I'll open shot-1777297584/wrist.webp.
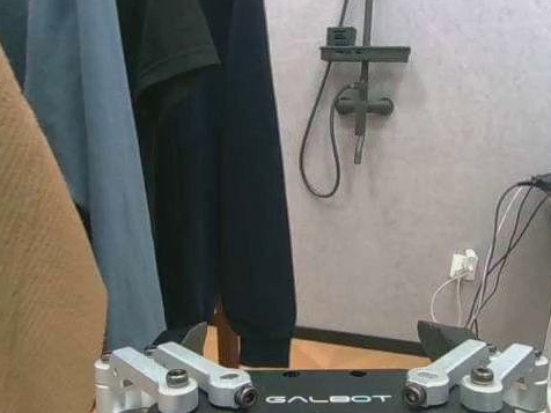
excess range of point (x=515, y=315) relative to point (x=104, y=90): 1.2 meters.
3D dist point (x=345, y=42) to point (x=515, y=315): 1.1 meters.
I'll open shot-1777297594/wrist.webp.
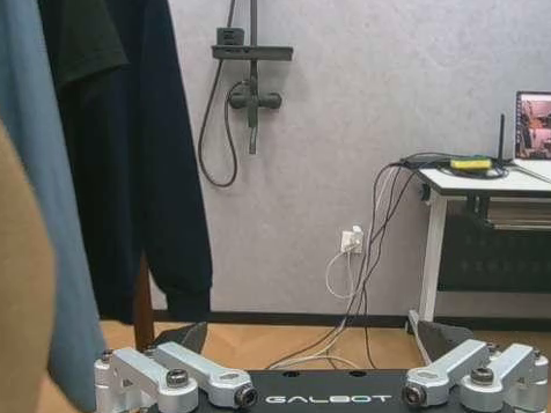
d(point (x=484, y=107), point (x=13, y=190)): 1.7 meters.
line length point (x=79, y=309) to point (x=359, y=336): 1.5 meters.
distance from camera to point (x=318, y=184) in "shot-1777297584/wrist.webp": 1.7 meters.
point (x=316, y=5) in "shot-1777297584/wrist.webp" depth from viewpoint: 1.5 meters.
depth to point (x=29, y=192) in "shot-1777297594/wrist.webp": 0.4 meters.
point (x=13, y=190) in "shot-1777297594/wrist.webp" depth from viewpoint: 0.4 meters.
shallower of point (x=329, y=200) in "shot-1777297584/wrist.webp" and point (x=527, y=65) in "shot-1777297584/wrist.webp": Point (x=527, y=65) in "shot-1777297584/wrist.webp".
